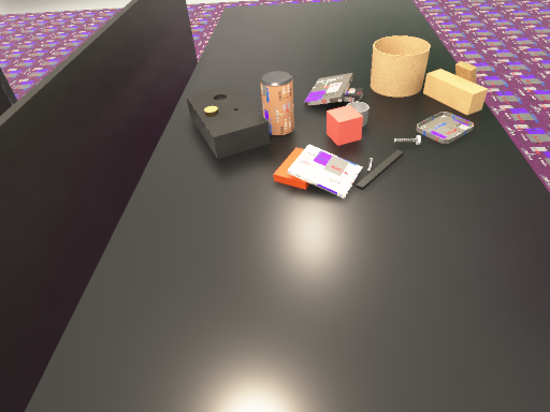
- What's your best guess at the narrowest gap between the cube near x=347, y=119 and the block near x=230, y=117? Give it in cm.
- 12.4 cm
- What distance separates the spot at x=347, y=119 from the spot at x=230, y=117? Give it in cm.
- 24.3 cm
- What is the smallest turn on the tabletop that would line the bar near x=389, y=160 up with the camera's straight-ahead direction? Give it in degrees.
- 46 deg
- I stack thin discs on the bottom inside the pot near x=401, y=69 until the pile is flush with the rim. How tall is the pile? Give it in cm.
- 9.8 cm
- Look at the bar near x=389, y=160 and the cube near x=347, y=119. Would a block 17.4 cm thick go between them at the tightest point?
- No
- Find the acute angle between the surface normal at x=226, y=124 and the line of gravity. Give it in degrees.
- 0 deg
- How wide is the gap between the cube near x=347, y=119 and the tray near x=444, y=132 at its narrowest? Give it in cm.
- 12.2 cm
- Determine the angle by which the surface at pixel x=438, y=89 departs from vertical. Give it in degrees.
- 0 deg
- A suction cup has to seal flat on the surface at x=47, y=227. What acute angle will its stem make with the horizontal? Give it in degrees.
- 0 deg
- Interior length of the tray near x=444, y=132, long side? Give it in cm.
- 9.5 cm
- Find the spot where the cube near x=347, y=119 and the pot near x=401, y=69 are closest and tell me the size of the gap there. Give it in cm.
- 17.6 cm
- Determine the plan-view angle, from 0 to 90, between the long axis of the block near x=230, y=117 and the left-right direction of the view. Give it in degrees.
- 66 deg
